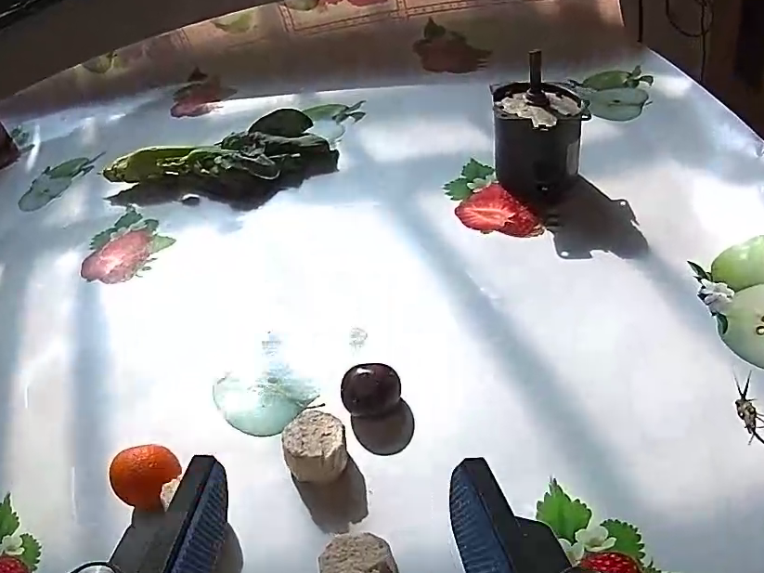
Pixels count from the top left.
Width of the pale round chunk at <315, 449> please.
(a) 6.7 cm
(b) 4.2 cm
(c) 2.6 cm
(c) 2.6 cm

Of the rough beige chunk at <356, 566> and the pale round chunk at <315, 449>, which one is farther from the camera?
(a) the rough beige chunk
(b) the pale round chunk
(b) the pale round chunk

